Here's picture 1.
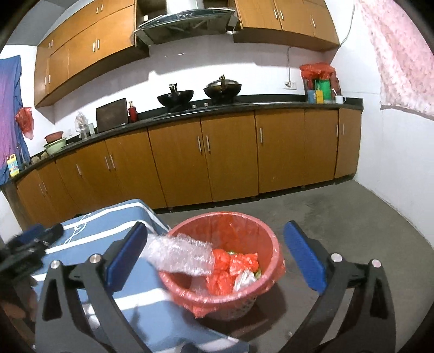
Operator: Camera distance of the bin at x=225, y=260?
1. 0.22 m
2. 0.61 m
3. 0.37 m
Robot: 3.
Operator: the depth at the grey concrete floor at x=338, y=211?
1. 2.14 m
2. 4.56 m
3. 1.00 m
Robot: 3.
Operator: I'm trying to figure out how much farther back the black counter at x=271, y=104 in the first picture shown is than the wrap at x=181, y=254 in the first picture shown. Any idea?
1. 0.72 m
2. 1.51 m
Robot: 1.
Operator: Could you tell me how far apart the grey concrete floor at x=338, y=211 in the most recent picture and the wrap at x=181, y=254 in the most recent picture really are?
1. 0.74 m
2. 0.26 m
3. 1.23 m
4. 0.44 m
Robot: 3.
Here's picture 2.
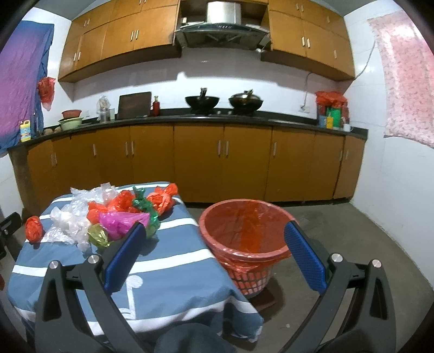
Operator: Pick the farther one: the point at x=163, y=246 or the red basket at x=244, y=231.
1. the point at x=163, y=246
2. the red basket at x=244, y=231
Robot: 2.
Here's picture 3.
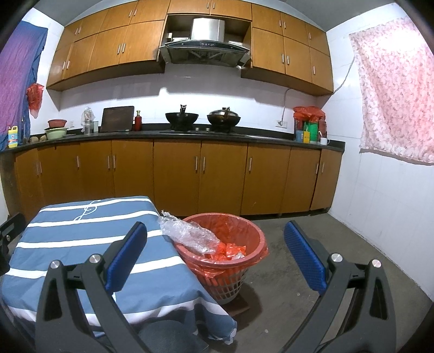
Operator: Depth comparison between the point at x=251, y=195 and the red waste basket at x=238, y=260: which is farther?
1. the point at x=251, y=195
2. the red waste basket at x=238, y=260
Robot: 1.
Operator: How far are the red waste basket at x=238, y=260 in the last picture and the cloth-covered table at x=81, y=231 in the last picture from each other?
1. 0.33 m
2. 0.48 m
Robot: 2.
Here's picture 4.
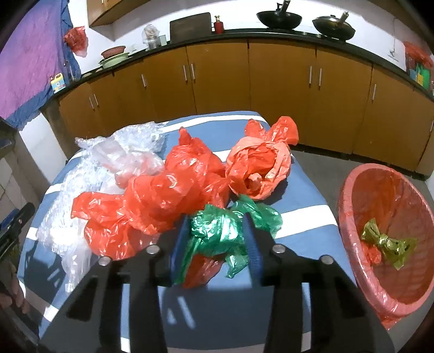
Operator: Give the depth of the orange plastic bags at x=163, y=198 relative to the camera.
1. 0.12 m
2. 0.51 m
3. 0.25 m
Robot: 1.
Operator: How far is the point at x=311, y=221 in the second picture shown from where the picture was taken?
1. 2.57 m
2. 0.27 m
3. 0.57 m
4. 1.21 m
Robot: 4.
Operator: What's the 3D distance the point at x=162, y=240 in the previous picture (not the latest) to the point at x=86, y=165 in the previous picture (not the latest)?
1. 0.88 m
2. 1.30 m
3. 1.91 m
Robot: 2.
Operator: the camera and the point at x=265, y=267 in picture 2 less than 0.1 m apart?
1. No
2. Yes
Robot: 1.
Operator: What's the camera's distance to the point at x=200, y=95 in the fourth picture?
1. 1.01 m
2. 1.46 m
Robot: 1.
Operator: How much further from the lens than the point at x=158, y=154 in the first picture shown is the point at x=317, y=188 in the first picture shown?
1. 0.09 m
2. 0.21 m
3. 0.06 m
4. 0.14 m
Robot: 2.
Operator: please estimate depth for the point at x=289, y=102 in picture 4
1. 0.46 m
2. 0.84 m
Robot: 2.
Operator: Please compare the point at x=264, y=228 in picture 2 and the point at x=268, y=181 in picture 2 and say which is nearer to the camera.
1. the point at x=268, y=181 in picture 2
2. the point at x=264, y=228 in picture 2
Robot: 2.
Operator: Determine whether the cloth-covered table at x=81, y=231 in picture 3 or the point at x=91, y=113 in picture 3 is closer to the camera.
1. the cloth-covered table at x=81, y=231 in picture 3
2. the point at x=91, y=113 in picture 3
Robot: 1.
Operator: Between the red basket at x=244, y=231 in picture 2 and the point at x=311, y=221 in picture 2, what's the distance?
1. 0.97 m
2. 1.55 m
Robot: 1.
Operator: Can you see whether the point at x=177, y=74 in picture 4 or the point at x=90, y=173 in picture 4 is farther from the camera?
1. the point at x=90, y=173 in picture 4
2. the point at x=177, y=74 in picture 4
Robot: 2.
